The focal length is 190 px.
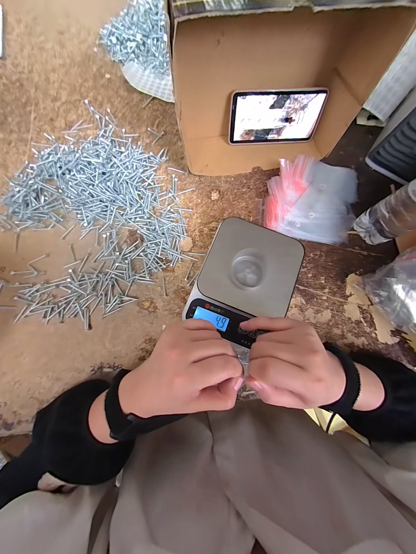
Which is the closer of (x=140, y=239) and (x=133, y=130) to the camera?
(x=140, y=239)

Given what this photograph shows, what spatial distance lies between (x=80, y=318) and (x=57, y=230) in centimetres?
16.1

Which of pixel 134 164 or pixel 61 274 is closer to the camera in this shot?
pixel 61 274

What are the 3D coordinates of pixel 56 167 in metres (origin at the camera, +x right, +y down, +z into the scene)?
(-0.263, -0.192, 0.334)

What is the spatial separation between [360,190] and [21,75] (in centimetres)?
73.8

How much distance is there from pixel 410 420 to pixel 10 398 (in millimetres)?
518

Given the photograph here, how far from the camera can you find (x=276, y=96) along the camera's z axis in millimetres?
324

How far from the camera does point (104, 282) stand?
0.315 metres

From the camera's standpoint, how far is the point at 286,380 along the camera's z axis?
0.157m

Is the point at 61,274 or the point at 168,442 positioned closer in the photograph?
the point at 168,442

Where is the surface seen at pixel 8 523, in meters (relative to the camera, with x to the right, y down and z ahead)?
(-0.189, 0.234, 0.182)

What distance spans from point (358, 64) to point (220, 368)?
448 mm

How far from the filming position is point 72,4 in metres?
0.458

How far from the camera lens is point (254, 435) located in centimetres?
26.7

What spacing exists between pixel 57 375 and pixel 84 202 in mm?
277

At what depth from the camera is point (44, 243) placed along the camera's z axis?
32.8 cm

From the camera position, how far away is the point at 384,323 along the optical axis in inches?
12.03

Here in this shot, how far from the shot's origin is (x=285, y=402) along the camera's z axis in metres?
0.178

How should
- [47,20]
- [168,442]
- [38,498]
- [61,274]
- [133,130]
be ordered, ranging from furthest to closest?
[47,20] → [133,130] → [61,274] → [168,442] → [38,498]

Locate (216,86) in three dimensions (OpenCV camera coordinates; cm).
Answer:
(1.3, -30.9, 31.0)

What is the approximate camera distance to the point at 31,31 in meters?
0.431

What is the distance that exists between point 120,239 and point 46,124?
29.3 cm

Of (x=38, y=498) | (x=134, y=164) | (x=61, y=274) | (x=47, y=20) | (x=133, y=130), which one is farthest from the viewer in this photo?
(x=47, y=20)
